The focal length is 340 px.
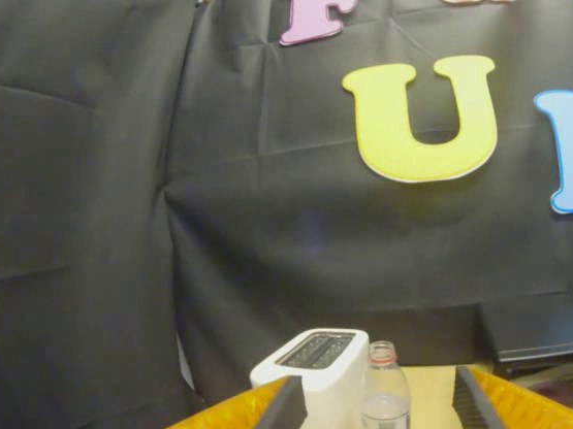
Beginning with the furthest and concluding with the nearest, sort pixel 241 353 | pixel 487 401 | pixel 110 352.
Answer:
pixel 241 353, pixel 110 352, pixel 487 401

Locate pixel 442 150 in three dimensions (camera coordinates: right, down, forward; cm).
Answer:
(32.6, -16.2, 63.7)

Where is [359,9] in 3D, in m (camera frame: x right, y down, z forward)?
(0.176, -0.721, 0.820)

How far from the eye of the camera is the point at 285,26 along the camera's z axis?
0.920 metres

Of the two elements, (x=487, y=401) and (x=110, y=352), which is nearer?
(x=487, y=401)

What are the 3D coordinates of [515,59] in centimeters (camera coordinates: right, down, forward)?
(53.4, -46.1, 59.0)

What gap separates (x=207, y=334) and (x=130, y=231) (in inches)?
14.86

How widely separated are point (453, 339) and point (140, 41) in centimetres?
132.2

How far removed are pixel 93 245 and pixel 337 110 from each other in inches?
26.54

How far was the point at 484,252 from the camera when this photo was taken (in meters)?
0.599

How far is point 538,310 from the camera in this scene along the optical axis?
39.6 cm

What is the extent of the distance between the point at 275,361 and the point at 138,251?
47.0cm

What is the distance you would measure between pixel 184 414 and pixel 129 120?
89.9 cm

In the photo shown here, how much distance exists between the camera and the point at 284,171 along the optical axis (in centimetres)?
79.5

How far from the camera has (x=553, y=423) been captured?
59 mm

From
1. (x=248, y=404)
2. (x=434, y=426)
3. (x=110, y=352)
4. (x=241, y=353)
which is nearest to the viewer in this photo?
(x=248, y=404)

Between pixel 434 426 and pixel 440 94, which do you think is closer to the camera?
pixel 434 426

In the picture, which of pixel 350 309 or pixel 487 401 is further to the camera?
pixel 350 309

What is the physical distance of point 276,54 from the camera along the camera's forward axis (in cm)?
90.1

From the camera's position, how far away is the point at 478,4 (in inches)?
25.47

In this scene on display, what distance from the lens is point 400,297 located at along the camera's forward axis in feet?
2.202

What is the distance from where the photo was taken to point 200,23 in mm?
1053

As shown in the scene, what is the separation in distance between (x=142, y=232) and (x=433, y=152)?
0.710 m
